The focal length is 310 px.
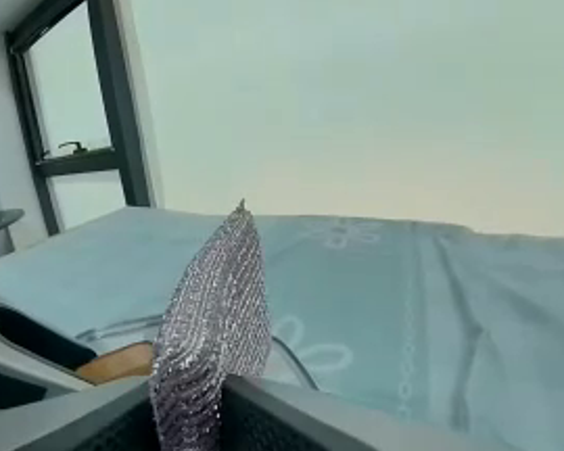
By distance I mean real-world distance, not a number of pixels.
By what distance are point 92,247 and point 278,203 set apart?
652 millimetres

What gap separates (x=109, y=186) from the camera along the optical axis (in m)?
1.398

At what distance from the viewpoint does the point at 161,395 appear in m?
0.076

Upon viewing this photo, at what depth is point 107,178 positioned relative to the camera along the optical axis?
1384mm

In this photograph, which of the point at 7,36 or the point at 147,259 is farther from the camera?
the point at 7,36

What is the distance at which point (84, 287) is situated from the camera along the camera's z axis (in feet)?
1.459

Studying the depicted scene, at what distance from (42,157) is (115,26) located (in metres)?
1.053

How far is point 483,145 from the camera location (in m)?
0.810

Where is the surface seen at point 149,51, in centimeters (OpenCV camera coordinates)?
(-49.9, -71.2, 108.9)

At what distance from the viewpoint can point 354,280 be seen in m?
0.435

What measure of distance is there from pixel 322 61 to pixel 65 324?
923 mm

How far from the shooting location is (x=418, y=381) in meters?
0.263

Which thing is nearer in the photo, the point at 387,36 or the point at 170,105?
the point at 387,36

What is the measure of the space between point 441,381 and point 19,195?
2.178m

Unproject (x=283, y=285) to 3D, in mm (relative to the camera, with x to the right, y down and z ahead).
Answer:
(3, 82, 436)

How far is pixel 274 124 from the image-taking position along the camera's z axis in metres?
1.016

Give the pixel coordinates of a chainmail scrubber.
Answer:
(216,318)

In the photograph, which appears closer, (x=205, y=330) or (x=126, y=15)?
(x=205, y=330)
